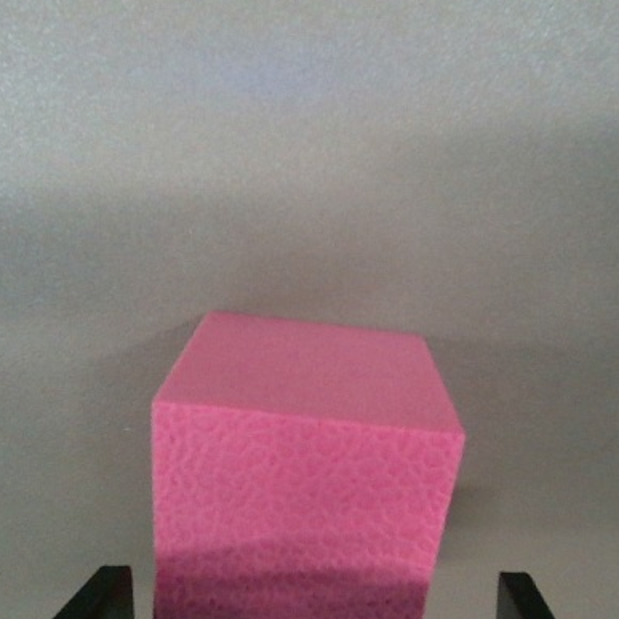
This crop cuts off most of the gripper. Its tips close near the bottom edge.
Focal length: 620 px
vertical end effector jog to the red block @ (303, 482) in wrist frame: up by 43 mm
